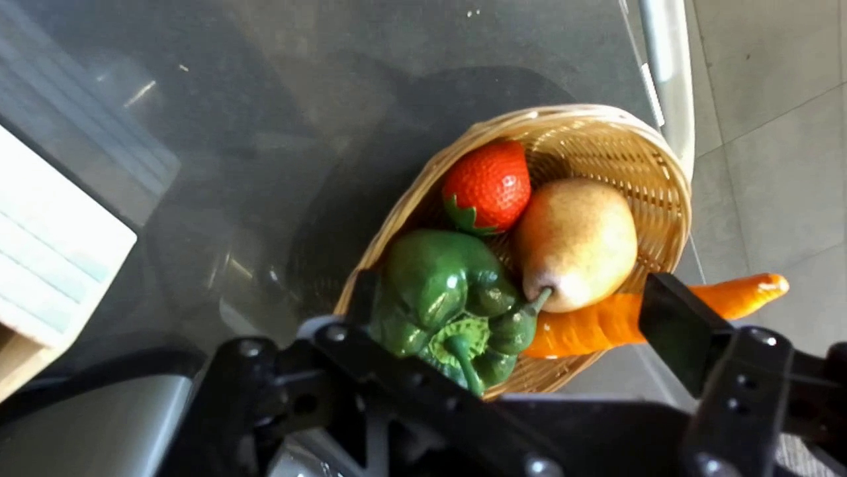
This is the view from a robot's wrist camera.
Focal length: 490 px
Q: Does the tan pear have a width larger than 10 centimetres?
A: No
